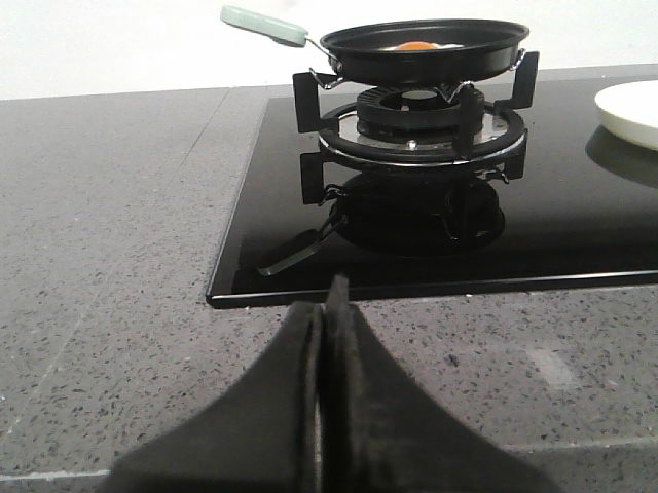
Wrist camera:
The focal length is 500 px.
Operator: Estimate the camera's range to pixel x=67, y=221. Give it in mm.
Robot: It's 342 mm away.
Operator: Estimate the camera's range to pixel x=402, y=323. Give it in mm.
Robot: It's 227 mm away.
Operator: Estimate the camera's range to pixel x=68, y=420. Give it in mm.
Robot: It's 188 mm away.
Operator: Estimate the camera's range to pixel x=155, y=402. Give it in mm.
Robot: It's 193 mm away.
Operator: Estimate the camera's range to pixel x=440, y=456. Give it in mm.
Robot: It's 61 mm away.
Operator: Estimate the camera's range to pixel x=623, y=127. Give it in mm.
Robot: It's 389 mm away.
